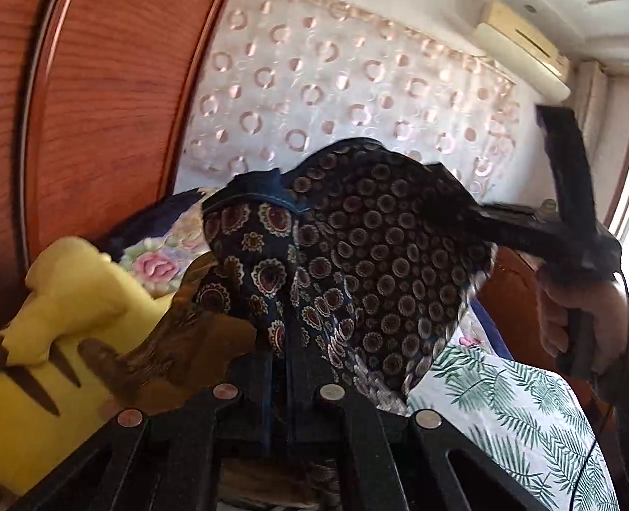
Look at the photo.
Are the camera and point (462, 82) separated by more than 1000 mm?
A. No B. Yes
B
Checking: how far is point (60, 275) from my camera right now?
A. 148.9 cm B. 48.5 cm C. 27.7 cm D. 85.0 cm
C
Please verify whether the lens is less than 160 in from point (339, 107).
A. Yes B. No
A
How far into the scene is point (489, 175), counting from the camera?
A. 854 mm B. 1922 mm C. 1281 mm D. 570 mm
B
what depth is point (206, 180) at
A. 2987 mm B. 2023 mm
B
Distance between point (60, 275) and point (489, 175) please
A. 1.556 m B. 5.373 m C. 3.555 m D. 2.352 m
D
